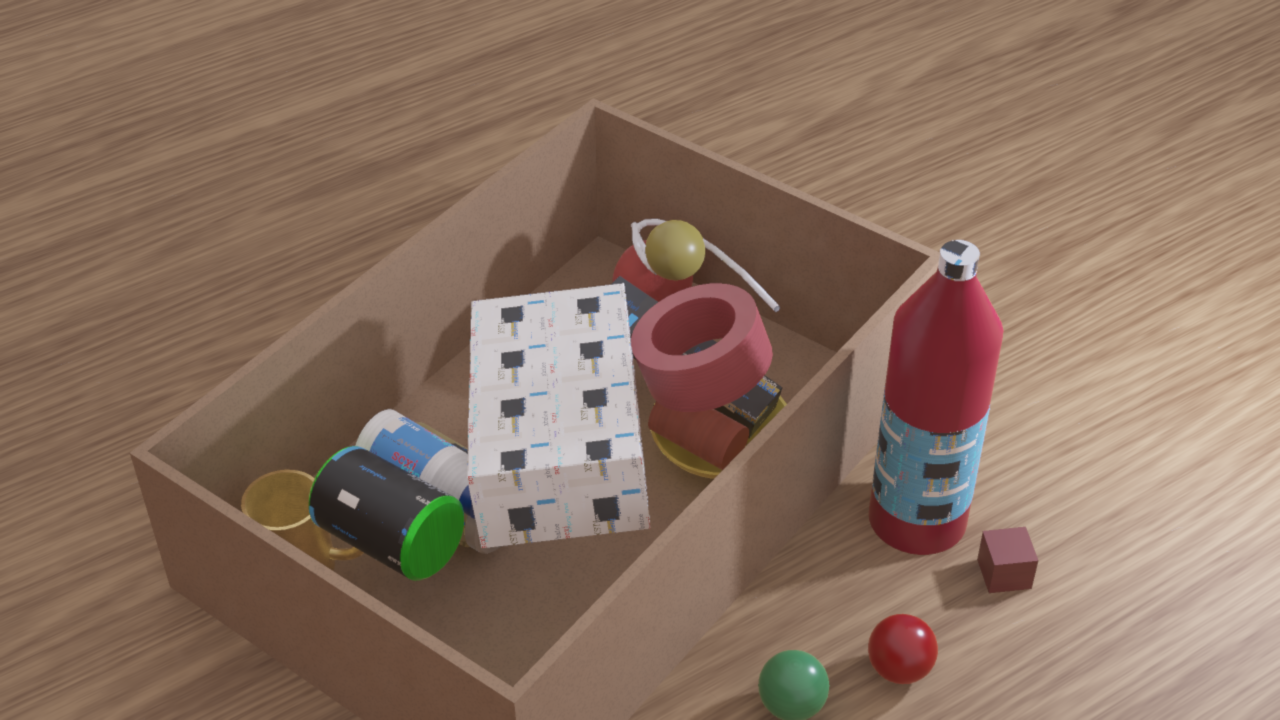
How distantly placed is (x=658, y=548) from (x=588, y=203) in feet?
1.871

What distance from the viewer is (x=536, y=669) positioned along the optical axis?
1.252 meters

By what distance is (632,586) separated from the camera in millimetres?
1315

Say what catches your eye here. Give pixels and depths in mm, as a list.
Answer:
- block (1007,559): 1492 mm
- ball (902,648): 1410 mm

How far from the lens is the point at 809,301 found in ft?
5.606

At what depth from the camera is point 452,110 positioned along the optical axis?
202.3 centimetres

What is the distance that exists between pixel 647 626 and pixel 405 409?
1.346ft

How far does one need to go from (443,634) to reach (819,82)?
885mm

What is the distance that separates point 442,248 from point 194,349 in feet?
0.968

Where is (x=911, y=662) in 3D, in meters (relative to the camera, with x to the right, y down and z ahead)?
(0.217, 0.242, 1.411)

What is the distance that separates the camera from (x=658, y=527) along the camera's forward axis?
1.566m

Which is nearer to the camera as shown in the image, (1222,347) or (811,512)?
(811,512)

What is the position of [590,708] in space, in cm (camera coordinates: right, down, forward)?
(-3.8, 26.7, 134.9)

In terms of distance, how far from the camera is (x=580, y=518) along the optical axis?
1382 millimetres

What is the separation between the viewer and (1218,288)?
1.796 metres

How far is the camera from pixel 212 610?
4.898 ft

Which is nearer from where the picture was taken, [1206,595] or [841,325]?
[1206,595]

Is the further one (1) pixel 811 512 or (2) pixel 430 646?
(1) pixel 811 512
